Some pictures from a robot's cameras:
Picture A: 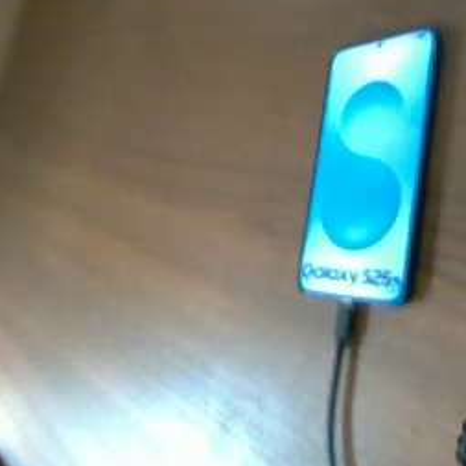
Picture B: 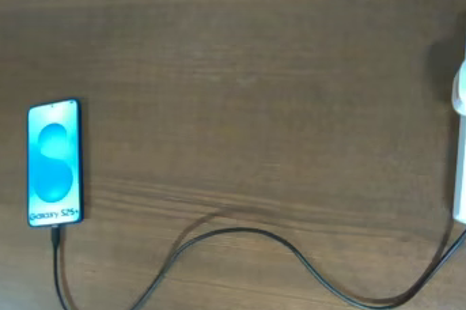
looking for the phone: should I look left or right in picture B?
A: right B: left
B: left
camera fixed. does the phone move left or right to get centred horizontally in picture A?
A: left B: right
A: left
